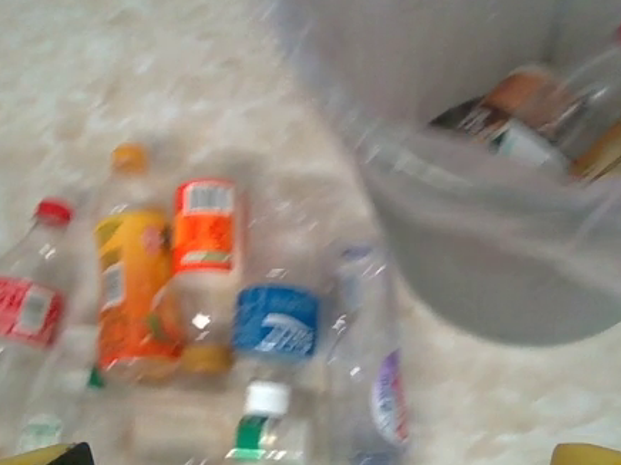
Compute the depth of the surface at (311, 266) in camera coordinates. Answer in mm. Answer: I'd estimate 467 millimeters.
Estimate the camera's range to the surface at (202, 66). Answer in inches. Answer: Looks like 22.8 inches.
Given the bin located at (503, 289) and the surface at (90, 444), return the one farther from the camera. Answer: The surface at (90, 444) is more distant.
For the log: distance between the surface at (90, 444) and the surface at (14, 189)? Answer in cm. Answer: roughly 27.5 centimeters
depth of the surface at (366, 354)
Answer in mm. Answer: It's 424 millimeters away.
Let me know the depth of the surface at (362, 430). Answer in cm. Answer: Close to 37.7 centimeters.
